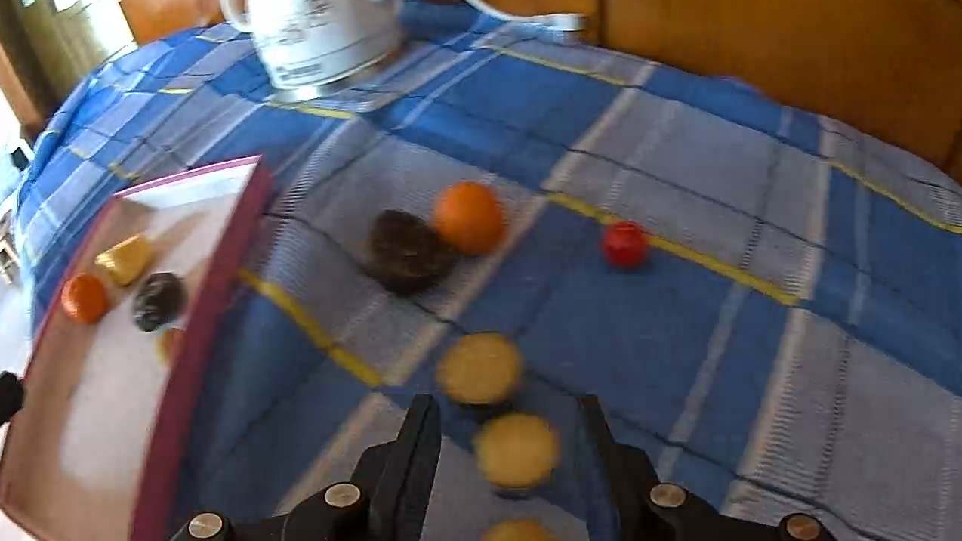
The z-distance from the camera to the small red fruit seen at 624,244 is 0.24 m.
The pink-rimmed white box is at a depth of 0.22 m.
